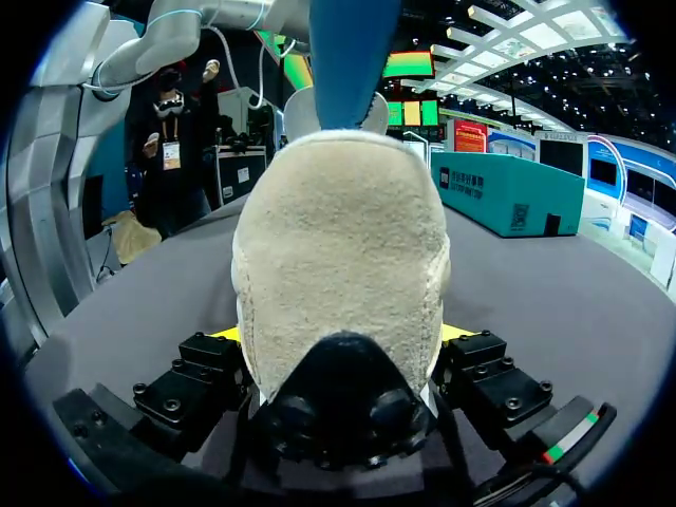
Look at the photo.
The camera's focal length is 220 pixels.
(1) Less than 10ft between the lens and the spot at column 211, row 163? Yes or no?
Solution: Yes
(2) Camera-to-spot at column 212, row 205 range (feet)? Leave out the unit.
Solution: 6.0
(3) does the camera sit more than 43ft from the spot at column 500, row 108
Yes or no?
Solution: No
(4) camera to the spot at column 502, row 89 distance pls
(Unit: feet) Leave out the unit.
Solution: 14.9
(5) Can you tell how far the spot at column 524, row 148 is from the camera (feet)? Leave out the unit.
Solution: 17.8
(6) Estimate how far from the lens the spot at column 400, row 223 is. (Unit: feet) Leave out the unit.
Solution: 0.2
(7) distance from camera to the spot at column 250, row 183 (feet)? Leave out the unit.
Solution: 7.8
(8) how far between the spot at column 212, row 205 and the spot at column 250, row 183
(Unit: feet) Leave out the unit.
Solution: 2.2
